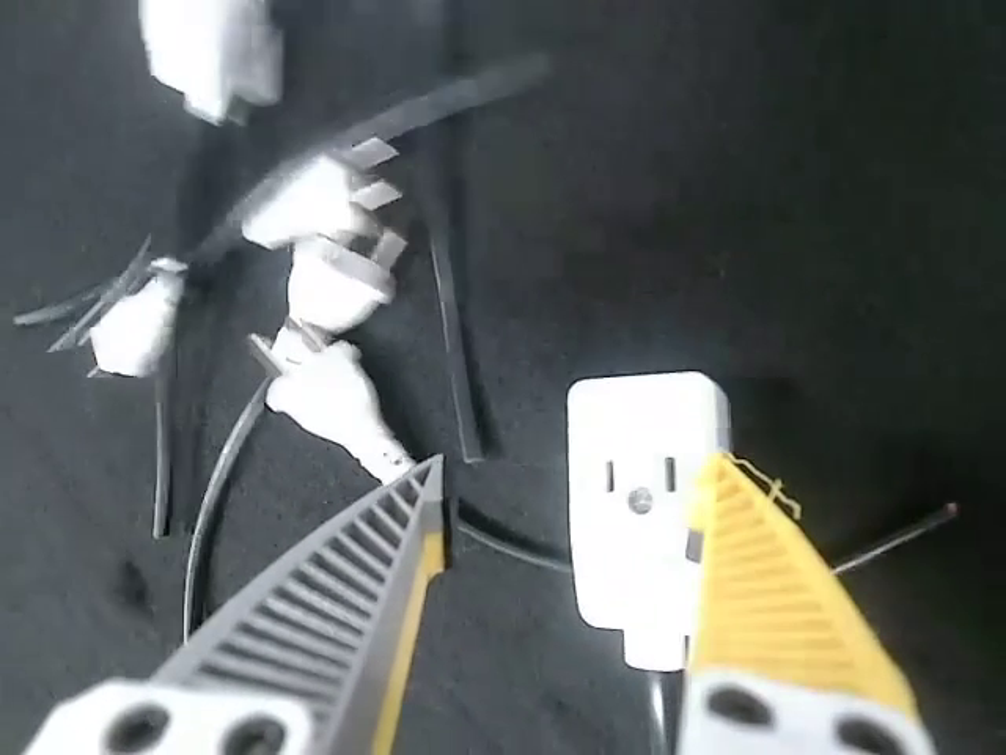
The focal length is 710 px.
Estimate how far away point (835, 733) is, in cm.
7.1
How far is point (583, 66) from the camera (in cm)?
17.8
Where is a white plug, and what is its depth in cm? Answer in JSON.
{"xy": [645, 431], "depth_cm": 14.4}
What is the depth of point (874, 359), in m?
0.144
